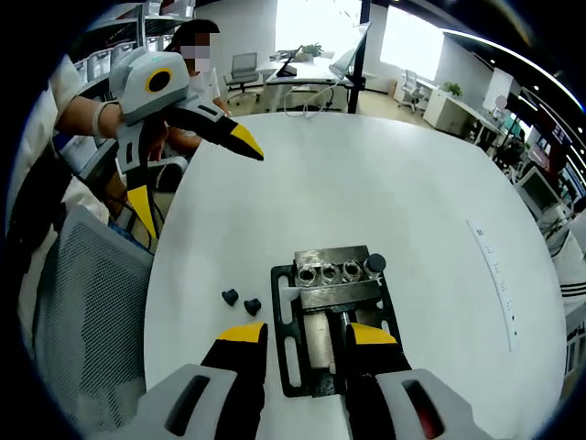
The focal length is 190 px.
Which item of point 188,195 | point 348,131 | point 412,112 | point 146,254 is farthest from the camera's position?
point 412,112

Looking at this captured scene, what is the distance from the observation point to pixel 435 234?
0.899ft

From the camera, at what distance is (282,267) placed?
23.0 cm

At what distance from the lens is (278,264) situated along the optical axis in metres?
0.24

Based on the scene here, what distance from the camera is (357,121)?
501 millimetres

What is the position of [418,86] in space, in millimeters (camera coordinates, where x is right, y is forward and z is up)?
(2144, 2338, 2708)

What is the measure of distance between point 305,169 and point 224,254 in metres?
0.21

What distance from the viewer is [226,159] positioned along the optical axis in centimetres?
36.1

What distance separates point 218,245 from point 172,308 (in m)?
0.11

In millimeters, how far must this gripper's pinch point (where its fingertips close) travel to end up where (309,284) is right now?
52

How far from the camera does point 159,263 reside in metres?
0.23

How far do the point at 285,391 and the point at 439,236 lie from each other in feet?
1.04

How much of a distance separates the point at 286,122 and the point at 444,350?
59.2 cm

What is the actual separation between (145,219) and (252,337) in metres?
0.13

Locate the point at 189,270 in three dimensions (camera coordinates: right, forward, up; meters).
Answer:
(-0.150, 0.224, -0.050)

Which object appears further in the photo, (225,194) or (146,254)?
(225,194)

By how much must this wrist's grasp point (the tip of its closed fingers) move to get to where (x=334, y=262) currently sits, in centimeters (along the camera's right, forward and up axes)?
(2.8, 6.6, 3.2)

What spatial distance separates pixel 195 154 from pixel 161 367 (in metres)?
0.42

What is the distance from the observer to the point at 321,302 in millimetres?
170

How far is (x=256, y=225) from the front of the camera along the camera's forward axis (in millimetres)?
269

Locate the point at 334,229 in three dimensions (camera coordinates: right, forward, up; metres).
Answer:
(0.044, 0.270, 0.005)

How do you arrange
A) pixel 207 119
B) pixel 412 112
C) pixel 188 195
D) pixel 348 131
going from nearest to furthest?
pixel 207 119
pixel 188 195
pixel 348 131
pixel 412 112

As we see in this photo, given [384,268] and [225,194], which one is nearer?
[384,268]

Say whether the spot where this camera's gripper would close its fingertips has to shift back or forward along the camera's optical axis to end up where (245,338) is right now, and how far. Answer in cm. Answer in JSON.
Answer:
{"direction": "back", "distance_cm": 4.0}

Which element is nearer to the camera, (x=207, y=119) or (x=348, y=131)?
(x=207, y=119)

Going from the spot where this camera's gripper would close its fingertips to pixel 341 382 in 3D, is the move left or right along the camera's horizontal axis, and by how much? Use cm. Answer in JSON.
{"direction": "right", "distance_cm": 3.2}

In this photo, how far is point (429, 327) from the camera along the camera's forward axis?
18.9 centimetres
